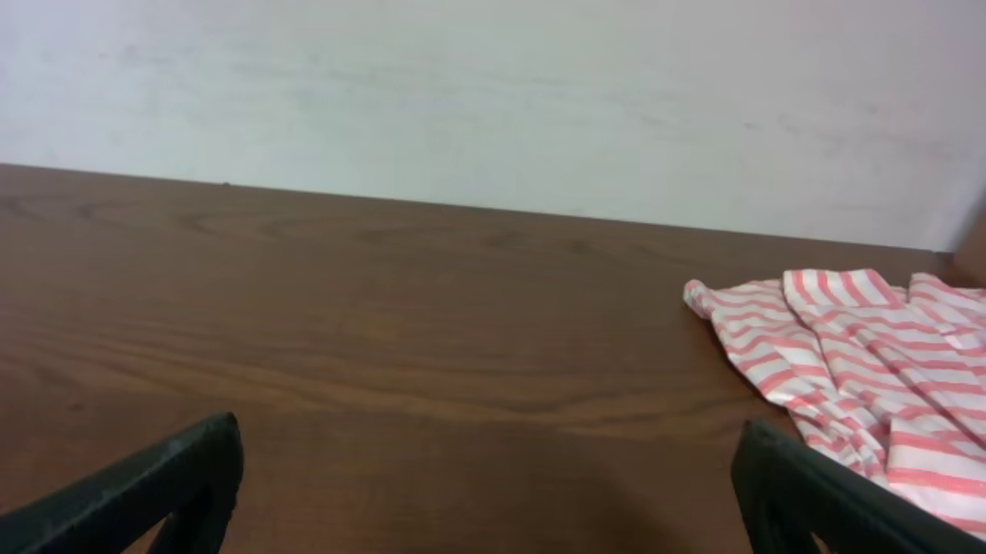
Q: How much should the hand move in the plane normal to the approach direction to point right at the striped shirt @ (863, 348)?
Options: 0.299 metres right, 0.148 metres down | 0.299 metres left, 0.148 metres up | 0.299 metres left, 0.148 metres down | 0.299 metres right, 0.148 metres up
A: 0.299 metres right, 0.148 metres down
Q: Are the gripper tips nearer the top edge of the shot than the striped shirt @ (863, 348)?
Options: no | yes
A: no
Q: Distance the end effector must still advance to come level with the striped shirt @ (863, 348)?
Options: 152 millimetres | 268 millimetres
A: 268 millimetres
